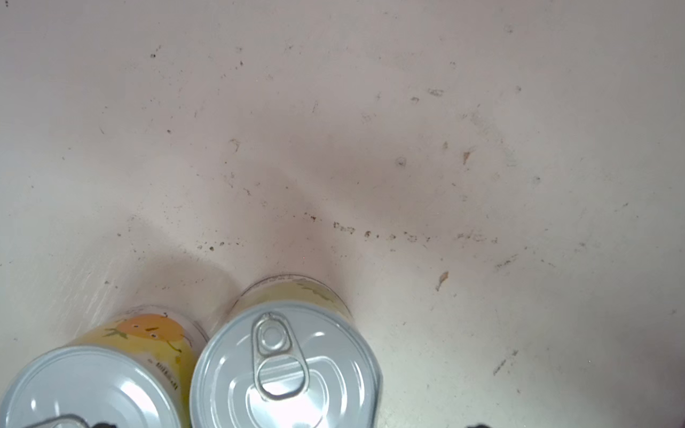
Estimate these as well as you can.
- If I'm looking through this camera, how far away is pixel (552,259)?
a. 21.5 inches b. 8.4 inches c. 13.4 inches
- b
- what's the real distance pixel (341,167) to pixel (156,321)
a. 4.7 inches b. 9.3 inches
- a
- Check: pixel (569,177) nearer than 3.9 inches to camera?
a. No b. Yes
- a
- Camera-wise, pixel (341,167) or pixel (156,321), which is closer?
a. pixel (156,321) b. pixel (341,167)
- a
